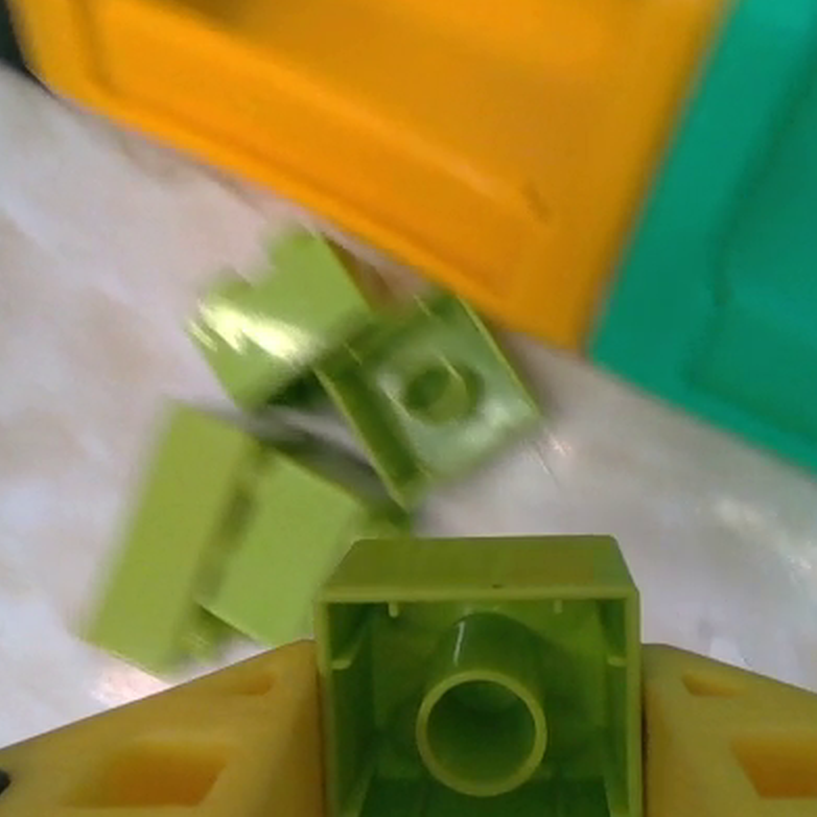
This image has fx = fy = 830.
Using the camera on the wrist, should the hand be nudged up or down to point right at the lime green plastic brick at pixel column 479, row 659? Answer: Up
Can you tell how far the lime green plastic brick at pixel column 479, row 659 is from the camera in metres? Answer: 0.083 metres
